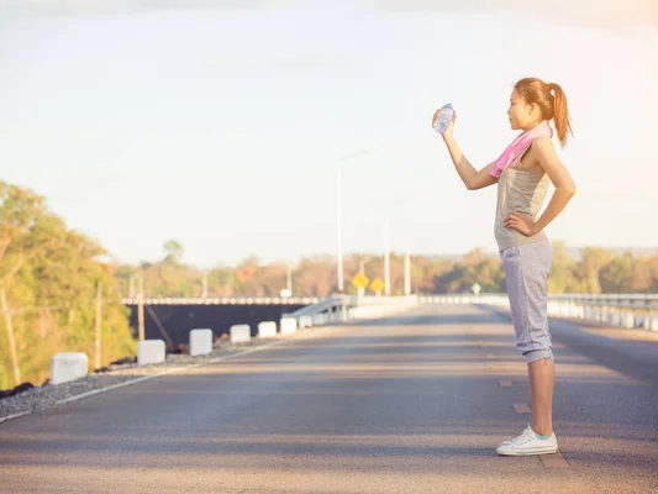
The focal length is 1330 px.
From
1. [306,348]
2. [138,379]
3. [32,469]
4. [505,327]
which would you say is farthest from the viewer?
[505,327]

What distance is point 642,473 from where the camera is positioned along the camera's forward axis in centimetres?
736

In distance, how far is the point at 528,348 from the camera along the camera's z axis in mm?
7507

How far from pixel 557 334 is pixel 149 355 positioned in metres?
12.9

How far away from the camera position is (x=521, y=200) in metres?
7.46

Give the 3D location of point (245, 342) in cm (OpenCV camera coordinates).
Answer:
(-196, 224, 3099)

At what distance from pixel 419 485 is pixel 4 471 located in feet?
8.81

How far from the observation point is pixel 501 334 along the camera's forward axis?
31529 mm

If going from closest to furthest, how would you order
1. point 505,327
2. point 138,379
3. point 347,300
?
point 138,379 → point 505,327 → point 347,300

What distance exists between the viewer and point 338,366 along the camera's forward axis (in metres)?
19.0

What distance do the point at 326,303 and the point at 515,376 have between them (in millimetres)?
38906

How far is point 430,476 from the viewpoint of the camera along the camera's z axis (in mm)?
7445

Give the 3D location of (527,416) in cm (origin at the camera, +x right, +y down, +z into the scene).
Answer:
(159, 136, 1059)

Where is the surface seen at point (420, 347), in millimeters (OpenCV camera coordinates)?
(1693, 1865, 24562)

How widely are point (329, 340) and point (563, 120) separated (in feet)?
75.6

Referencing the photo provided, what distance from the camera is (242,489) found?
7160mm

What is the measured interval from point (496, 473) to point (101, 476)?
2301 millimetres

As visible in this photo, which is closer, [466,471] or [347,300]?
[466,471]

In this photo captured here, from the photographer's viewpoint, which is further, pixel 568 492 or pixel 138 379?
pixel 138 379

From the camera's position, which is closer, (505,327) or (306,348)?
(306,348)

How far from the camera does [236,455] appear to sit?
859cm

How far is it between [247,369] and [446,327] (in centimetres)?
1898

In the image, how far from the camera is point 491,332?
1277 inches
